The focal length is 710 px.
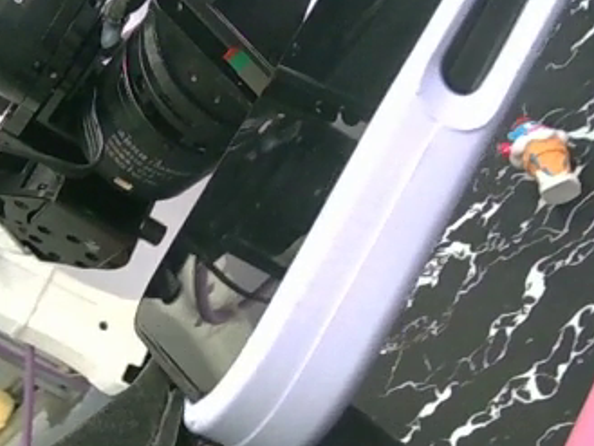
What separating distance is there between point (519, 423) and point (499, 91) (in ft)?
1.359

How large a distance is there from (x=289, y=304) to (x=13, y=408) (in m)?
1.029

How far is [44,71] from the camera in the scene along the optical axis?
224 millimetres

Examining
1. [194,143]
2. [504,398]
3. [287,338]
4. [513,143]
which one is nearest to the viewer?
[287,338]

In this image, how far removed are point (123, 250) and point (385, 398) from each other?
307 millimetres

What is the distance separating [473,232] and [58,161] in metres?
0.385

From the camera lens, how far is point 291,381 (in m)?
0.070

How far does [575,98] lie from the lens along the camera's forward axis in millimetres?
580

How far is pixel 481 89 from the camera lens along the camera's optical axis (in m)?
0.077

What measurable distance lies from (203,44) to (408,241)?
0.381ft

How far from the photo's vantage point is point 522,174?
57.1 cm

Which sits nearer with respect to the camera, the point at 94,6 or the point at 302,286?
the point at 302,286

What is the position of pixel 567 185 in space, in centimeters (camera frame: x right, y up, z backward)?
(18.9, 2.6, -51.3)

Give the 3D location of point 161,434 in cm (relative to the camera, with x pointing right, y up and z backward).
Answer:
(-1.7, -2.6, -8.7)

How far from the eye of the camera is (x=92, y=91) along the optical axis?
247 mm

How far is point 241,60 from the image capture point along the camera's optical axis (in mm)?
161

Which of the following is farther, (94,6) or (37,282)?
(37,282)

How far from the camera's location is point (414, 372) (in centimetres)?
52.8

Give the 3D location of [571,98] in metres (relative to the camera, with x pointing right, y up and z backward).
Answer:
(0.217, 0.099, -0.582)

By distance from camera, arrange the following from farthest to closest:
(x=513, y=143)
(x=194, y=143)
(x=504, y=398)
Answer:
(x=513, y=143) → (x=504, y=398) → (x=194, y=143)

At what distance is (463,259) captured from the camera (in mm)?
562
